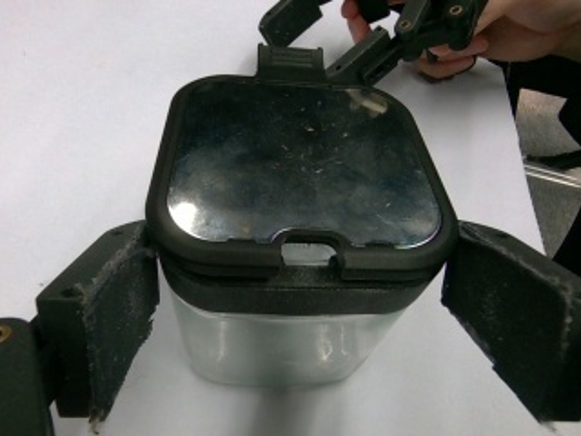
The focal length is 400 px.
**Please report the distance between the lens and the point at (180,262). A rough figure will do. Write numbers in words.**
seven centimetres

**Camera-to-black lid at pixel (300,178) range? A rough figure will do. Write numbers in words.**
nine centimetres

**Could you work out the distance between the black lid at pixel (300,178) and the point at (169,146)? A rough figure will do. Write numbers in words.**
three centimetres

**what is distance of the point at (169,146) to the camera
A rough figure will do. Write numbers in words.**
nine centimetres

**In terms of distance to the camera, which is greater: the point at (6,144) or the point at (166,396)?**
the point at (6,144)

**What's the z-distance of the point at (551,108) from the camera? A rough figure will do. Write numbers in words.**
one hundred forty-eight centimetres

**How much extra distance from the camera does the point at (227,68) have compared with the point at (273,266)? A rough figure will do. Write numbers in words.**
twenty-one centimetres

